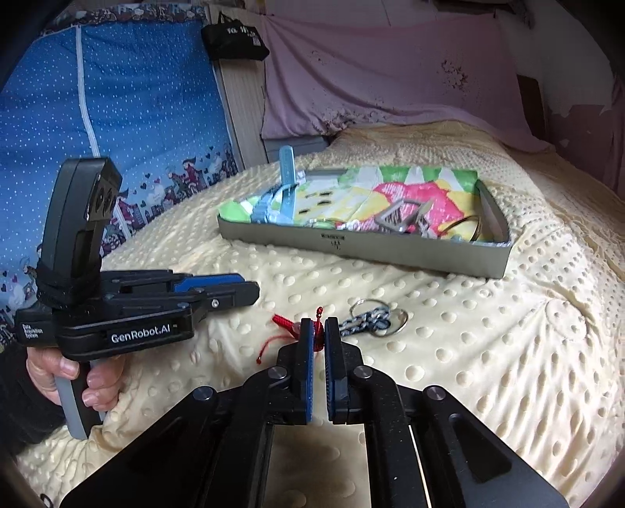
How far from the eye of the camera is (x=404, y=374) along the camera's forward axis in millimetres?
116

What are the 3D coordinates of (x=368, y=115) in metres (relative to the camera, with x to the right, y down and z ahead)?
(0.298, -0.809, 1.105)

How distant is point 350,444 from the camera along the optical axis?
9.1 cm

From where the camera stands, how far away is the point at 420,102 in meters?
1.072

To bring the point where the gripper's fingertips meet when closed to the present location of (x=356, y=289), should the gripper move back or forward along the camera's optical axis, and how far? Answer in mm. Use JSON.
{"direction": "forward", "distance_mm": 67}

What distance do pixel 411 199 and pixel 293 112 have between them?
1336 millimetres

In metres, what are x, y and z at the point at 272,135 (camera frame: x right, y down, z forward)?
(-0.259, -0.792, 1.325)

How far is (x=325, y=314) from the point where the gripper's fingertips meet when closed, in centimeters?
4.9

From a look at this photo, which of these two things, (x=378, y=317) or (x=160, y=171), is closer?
(x=378, y=317)

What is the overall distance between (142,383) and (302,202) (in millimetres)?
338

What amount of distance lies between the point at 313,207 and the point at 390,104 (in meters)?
1.152

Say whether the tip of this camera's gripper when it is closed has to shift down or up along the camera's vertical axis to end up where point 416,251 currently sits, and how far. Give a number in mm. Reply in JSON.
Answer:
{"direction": "up", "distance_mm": 46}

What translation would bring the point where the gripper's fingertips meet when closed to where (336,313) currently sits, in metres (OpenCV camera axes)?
(0.016, 0.001, 0.049)

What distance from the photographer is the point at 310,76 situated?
1.226 meters

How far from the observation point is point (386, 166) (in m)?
0.390

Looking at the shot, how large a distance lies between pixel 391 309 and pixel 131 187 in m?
0.987

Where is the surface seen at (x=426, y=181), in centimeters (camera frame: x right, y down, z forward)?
(18.8, -13.8, 35.6)

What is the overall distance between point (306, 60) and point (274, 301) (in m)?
1.728

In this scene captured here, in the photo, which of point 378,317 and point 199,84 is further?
point 199,84

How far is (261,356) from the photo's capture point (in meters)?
0.144

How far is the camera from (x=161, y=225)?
40.0 cm

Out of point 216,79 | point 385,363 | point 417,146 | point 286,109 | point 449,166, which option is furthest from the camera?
point 286,109

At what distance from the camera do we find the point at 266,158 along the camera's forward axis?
4.786ft

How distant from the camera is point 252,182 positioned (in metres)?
0.533

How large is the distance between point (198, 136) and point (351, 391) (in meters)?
1.205

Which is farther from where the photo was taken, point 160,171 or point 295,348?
point 160,171

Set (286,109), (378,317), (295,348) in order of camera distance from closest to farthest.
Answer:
(295,348)
(378,317)
(286,109)
